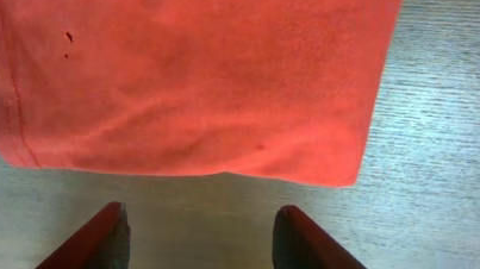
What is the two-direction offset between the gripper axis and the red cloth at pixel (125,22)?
left: 34 millimeters, up: 23 millimeters
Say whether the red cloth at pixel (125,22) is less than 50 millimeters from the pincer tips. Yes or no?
no
